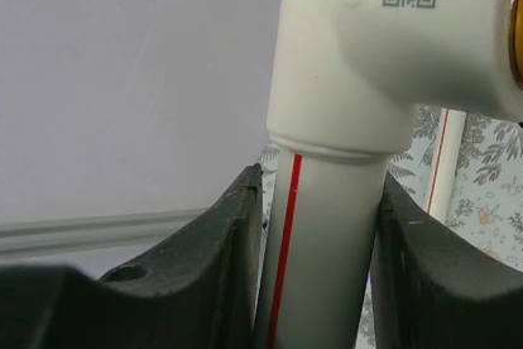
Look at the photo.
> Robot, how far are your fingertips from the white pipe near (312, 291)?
0.042 metres
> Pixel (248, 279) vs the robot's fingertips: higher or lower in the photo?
lower
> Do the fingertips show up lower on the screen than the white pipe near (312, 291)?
no
